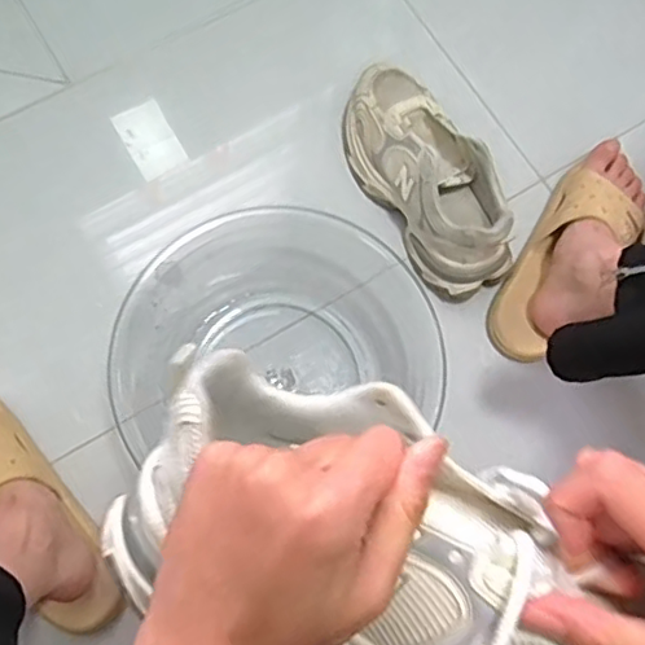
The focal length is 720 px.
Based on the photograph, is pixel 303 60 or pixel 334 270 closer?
pixel 334 270

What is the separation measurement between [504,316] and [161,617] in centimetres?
63.2

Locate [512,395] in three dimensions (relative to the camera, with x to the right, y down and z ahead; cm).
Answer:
(21.0, 8.1, 80.9)

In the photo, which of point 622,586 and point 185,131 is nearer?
point 622,586

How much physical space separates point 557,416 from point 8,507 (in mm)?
565

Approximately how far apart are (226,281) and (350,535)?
1.965 feet

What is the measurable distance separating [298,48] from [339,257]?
325mm

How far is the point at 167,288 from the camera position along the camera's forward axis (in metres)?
0.814

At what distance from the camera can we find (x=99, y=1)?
0.944m

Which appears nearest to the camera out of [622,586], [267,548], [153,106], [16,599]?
[267,548]

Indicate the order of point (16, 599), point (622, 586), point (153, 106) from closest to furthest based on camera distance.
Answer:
point (622, 586)
point (16, 599)
point (153, 106)

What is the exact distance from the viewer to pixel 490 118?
3.047 feet

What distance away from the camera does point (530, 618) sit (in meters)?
0.285

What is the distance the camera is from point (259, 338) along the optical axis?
2.716ft

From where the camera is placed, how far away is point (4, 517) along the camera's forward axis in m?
0.624

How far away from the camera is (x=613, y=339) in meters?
0.627

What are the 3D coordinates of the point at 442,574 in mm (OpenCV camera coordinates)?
(48, 102, 297)

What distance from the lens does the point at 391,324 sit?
2.704ft

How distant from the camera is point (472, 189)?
83.3cm

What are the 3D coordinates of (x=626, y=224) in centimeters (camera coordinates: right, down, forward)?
(34.1, -11.0, 81.5)

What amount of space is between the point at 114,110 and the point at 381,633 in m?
0.769

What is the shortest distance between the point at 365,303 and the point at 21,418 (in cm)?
40.7

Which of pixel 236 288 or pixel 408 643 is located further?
pixel 236 288
